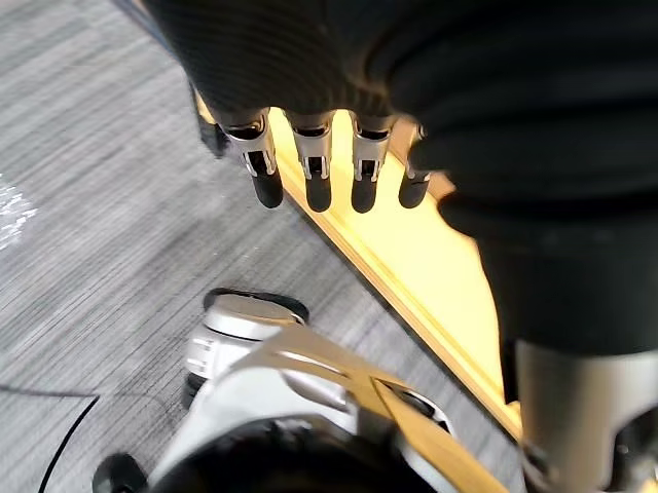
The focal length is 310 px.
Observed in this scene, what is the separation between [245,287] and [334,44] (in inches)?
20.43

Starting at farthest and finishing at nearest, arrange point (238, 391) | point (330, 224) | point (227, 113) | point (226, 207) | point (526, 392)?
1. point (226, 207)
2. point (330, 224)
3. point (238, 391)
4. point (227, 113)
5. point (526, 392)

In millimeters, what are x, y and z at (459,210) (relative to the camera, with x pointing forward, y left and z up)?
(63, -25, 10)

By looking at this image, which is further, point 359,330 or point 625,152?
point 359,330

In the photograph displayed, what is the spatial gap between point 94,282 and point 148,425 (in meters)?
0.244

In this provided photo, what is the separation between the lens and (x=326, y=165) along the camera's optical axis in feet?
0.538

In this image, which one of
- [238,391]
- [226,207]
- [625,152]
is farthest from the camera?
[226,207]

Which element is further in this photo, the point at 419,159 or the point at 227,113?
the point at 227,113

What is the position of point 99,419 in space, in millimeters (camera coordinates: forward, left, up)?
(472, 368, -249)

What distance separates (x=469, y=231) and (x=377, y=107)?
0.047m

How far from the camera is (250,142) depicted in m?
0.131

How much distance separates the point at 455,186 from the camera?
6.4 centimetres

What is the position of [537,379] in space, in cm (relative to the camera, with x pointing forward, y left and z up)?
(6.3, -4.1, -2.5)

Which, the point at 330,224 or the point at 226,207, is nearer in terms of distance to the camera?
the point at 330,224

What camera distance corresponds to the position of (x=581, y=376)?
5.6 cm

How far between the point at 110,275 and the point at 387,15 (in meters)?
0.597

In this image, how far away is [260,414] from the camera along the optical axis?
0.556 ft

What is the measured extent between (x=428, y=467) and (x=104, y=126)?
679 mm

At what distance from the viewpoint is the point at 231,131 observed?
124 millimetres

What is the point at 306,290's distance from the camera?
1.863ft

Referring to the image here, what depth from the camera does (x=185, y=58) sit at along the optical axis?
7.5 centimetres

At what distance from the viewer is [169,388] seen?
0.500 meters
